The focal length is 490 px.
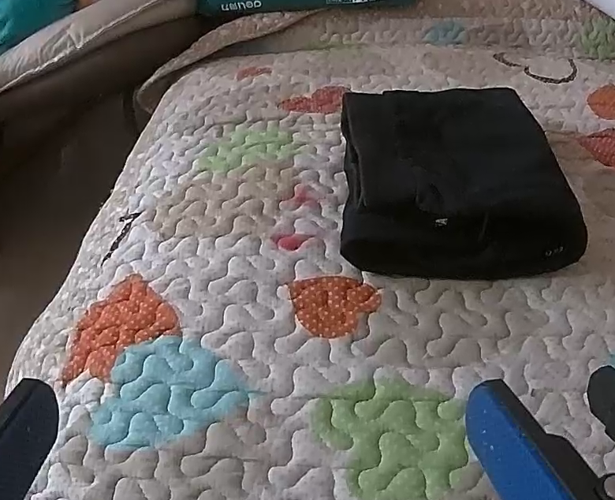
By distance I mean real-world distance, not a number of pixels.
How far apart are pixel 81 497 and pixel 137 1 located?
2.109 ft

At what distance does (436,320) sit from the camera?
310 millimetres

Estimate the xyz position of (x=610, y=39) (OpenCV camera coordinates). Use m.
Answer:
(0.478, -0.318, 0.592)

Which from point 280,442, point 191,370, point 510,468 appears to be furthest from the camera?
point 191,370

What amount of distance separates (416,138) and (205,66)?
15.25 inches

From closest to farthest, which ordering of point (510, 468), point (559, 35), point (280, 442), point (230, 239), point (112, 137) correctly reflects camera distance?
point (510, 468)
point (280, 442)
point (230, 239)
point (559, 35)
point (112, 137)

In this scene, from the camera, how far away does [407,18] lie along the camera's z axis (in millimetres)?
644

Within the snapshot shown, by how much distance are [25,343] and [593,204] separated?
1.661 ft

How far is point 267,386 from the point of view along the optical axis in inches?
10.88

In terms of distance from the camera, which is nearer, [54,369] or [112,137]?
[54,369]

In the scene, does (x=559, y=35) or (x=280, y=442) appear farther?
(x=559, y=35)

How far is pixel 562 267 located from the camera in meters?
0.325

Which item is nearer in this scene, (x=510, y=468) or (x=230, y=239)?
(x=510, y=468)

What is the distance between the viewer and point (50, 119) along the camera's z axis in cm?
132.4

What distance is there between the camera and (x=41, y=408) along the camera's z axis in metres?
0.096

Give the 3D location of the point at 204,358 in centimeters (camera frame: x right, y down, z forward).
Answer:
(-6.3, 6.8, 29.3)

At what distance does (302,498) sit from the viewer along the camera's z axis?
0.225m

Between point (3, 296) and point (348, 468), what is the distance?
2.783 feet

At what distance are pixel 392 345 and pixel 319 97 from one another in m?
0.329

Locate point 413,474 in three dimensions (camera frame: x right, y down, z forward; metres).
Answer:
(0.057, 0.117, 0.231)

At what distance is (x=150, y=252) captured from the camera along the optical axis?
369 millimetres

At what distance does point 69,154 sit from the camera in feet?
3.895

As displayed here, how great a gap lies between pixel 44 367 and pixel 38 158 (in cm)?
109.2
